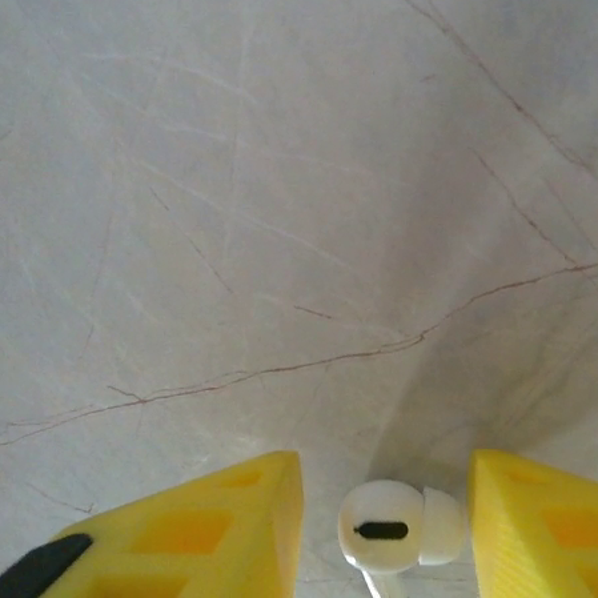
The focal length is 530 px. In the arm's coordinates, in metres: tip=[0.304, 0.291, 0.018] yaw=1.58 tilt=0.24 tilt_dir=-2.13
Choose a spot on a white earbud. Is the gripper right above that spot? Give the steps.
White earbud: at (397, 528)
Spot straight below the gripper: (387, 462)
Offset right in the picture: about 0.003 m
Offset up in the picture: about -0.009 m
Picture right, in the arm's axes = (cos(yaw), sin(yaw)) = (cos(1.58), sin(1.58)) = (-0.009, 1.000)
Picture up, in the arm's axes = (-sin(yaw), cos(yaw)) = (-1.000, -0.009)
Move = offset right * picture right + offset up * picture up = 0.003 * (-0.009, 1.000) + (-0.009) * (-1.000, -0.009) = (0.009, 0.003) m
Goal = tip + move = (0.304, 0.291) + (0.009, 0.003) = (0.313, 0.294) m
Length of the move = sqrt(0.009^2 + 0.003^2) = 0.009 m
Lined up (within 0.02 m)? 0.009 < 0.02, so yes
